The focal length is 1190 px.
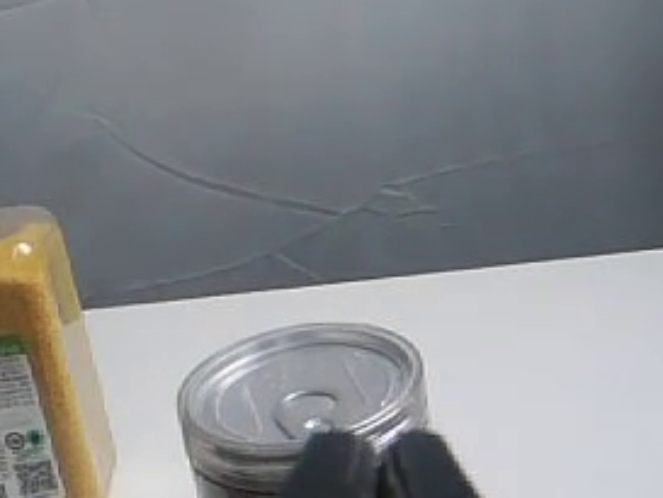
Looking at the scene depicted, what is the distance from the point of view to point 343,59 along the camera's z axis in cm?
89.8

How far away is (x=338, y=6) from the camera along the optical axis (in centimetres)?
88.3

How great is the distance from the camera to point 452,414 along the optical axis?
555mm

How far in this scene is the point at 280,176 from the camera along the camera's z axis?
3.063 feet

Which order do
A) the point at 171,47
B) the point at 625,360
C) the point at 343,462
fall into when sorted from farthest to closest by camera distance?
the point at 171,47
the point at 625,360
the point at 343,462

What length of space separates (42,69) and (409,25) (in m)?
0.279

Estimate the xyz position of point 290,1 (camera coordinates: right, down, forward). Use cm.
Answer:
(-3.0, -18.3, 88.3)

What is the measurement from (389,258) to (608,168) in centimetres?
18.5

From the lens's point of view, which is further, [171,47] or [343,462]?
[171,47]

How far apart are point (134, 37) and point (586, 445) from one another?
52.1 cm

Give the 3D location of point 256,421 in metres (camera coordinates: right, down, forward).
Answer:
(-0.021, 0.049, 0.343)

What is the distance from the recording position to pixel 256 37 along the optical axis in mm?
894

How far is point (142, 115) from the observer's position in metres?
0.921

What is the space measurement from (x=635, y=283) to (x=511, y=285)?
68 millimetres

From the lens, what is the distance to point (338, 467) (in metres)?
0.107

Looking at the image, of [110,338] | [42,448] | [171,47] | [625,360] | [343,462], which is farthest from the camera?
[171,47]

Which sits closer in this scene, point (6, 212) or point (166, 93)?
point (6, 212)

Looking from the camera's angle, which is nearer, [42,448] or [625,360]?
[42,448]

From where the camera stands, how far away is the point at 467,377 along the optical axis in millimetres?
584

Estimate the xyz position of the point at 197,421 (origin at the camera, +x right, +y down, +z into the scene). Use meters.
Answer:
(-0.038, 0.049, 0.344)

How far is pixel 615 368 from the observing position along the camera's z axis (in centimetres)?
57.2

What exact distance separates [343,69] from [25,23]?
9.40 inches

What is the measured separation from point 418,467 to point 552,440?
42.9 centimetres
